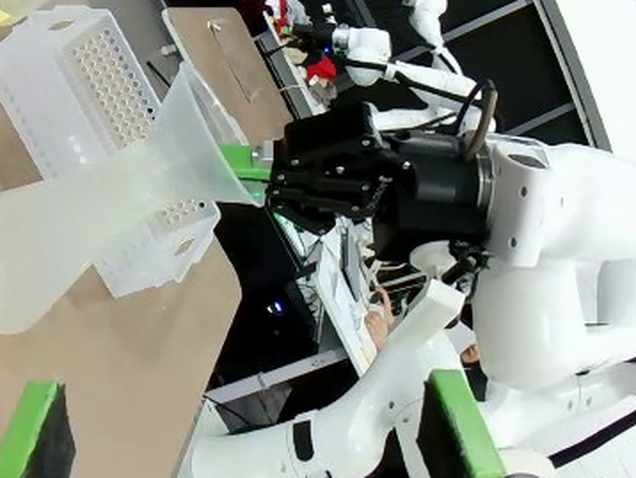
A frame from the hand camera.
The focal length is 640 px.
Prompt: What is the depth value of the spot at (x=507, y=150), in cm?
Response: I'd say 42.4cm.

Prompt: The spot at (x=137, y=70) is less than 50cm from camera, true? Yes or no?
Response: No

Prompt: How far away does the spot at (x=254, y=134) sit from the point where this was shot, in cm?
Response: Its depth is about 200.1cm.

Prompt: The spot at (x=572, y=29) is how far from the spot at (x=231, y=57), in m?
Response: Approximately 2.984m.

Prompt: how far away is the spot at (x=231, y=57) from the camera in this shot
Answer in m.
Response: 2.150m, roughly.

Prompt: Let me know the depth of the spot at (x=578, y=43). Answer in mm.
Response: 4148mm or so.

